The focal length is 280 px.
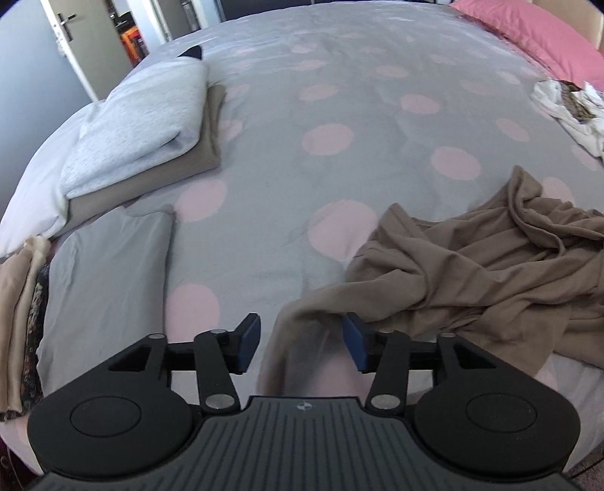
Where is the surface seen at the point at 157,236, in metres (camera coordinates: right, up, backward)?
(-0.162, 0.019, -0.288)

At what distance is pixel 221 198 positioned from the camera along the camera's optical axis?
336 mm

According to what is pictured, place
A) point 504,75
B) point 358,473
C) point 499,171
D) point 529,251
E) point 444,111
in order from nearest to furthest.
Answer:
point 358,473 < point 529,251 < point 499,171 < point 444,111 < point 504,75

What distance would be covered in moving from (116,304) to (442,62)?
2.549 feet

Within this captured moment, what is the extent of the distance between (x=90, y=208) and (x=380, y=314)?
0.425m

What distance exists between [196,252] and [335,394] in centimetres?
20.6

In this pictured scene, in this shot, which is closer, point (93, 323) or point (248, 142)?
point (93, 323)

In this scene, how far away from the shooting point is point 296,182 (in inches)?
13.07

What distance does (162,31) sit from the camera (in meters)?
2.339

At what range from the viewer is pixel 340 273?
263mm

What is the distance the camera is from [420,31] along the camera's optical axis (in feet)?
2.121

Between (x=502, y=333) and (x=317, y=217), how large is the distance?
217mm

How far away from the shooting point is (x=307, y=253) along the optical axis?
0.917ft

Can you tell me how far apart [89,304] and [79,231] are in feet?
0.424

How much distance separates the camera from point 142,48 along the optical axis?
8.459 ft

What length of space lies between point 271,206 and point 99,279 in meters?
0.229

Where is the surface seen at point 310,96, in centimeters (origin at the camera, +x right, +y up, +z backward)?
(1.4, 27.7, -44.5)

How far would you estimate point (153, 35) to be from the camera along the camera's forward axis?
2.337 meters

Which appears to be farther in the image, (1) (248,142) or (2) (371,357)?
(1) (248,142)

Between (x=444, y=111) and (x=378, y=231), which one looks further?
(x=444, y=111)

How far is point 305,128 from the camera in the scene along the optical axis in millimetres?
390

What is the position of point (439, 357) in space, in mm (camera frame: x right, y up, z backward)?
(45, -34, -80)

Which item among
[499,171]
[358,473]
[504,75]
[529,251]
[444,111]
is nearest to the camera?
[358,473]
